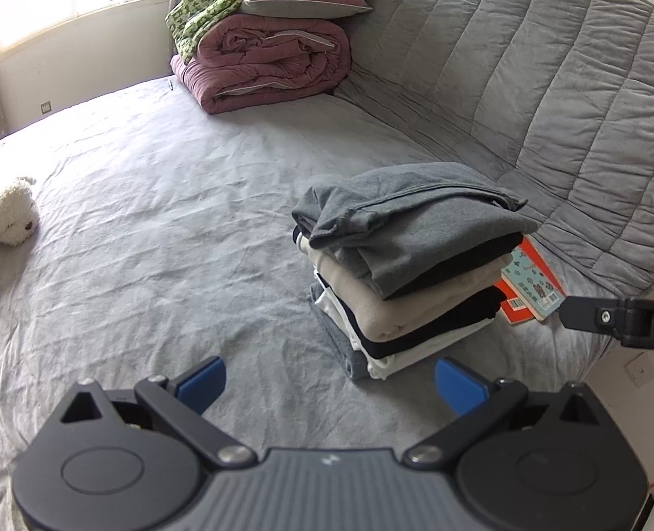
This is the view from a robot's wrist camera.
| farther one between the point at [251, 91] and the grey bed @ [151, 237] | The point at [251, 91]. |
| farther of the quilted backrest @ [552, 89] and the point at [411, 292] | The quilted backrest @ [552, 89]. |
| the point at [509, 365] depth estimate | 37.1 cm. |
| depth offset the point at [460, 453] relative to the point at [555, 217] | -45.7 cm. |
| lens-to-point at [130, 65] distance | 168.0 cm. |
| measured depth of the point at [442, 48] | 66.2 cm. |
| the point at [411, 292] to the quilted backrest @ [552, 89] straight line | 57.1 cm. |
